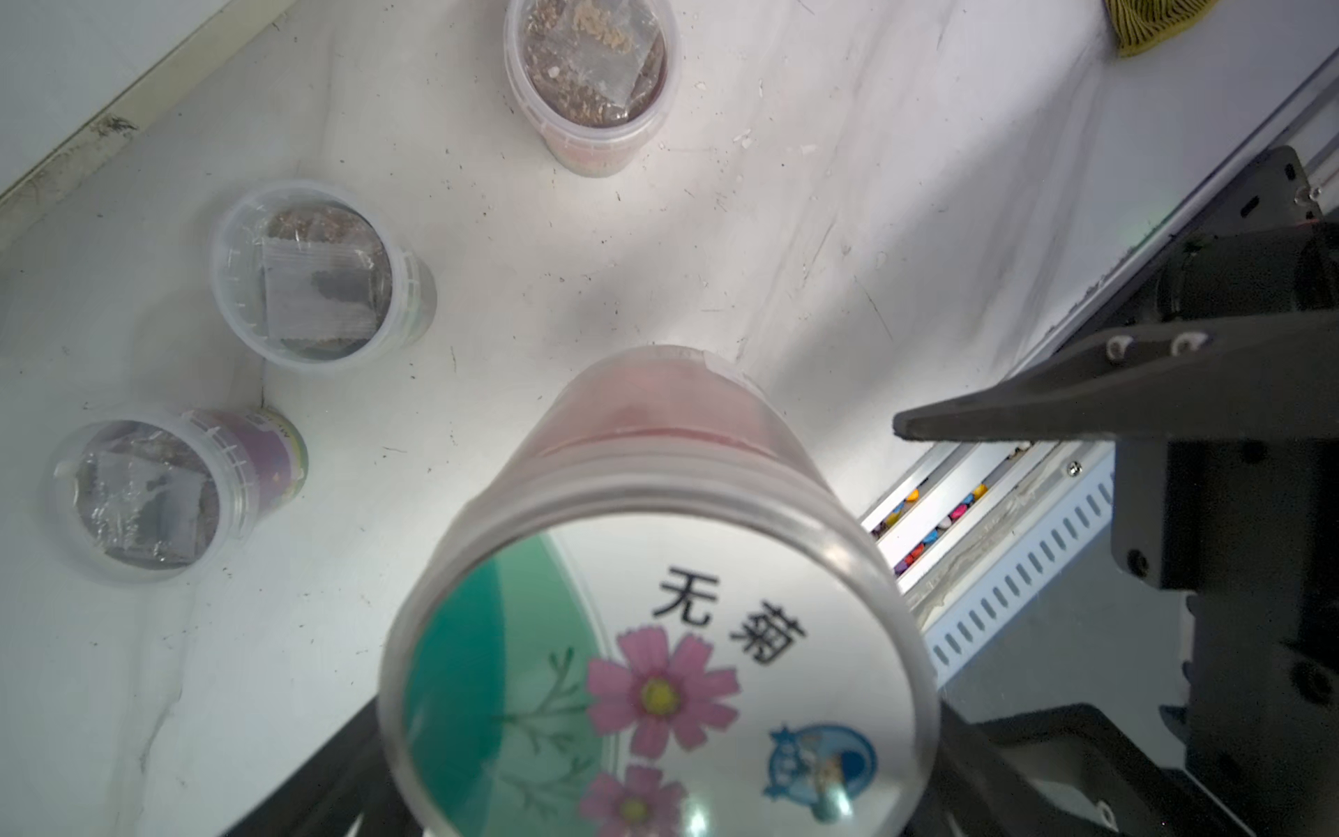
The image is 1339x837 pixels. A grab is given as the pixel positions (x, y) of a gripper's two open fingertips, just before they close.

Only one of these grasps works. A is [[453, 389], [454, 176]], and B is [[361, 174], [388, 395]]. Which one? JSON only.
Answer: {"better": "B", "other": "slips"}

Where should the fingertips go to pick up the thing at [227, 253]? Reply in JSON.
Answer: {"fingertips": [[338, 392], [369, 181]]}

